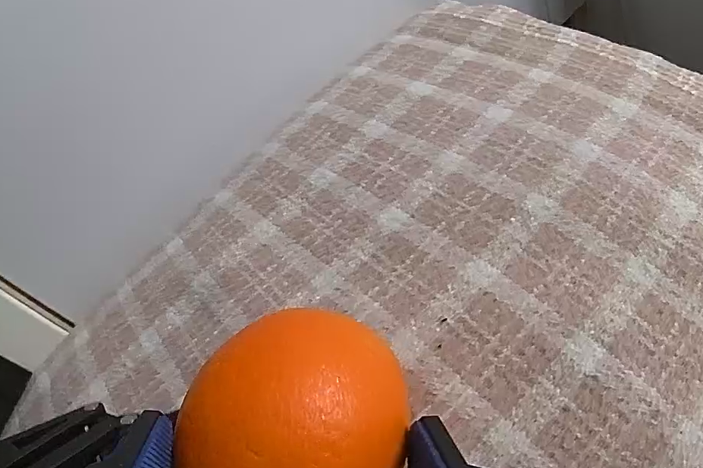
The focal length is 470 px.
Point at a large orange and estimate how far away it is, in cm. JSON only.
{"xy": [290, 424], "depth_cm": 10.2}
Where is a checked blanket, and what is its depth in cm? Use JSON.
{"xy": [586, 250], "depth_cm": 14.3}
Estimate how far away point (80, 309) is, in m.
0.29
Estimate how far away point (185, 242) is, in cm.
25.4
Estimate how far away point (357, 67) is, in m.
0.26
